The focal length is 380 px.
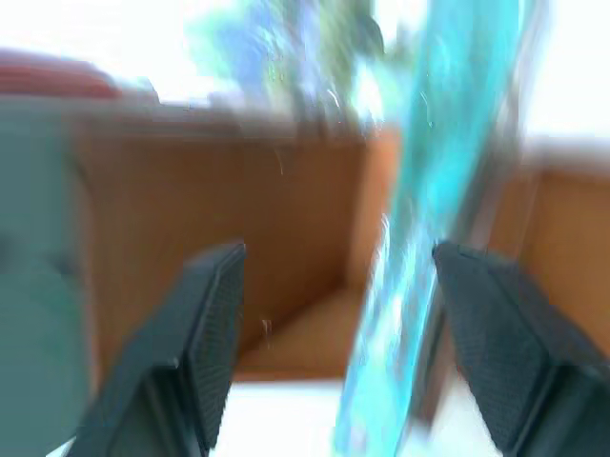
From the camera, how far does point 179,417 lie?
64 mm

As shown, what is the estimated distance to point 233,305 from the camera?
0.087m

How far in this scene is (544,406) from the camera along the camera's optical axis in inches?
2.44

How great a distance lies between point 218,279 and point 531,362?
0.059 m

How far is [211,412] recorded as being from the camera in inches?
2.80

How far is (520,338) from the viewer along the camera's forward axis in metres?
0.066

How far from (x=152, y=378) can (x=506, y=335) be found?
2.49 inches

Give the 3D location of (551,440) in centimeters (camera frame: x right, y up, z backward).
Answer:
(4.2, -3.6, -6.3)

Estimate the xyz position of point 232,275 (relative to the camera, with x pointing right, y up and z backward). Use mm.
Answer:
(-17, -10, -87)

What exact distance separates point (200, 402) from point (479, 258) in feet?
0.215

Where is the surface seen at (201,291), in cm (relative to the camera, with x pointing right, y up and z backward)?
(-2.0, -1.2, -7.3)

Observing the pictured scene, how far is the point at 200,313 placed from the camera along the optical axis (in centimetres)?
6.8

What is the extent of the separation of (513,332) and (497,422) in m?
0.020

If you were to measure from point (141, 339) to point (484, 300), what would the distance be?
0.219ft

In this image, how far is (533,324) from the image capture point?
0.213 feet

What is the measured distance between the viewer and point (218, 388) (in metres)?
0.075

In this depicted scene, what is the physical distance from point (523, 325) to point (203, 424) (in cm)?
6.0

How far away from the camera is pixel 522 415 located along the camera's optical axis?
0.214 feet
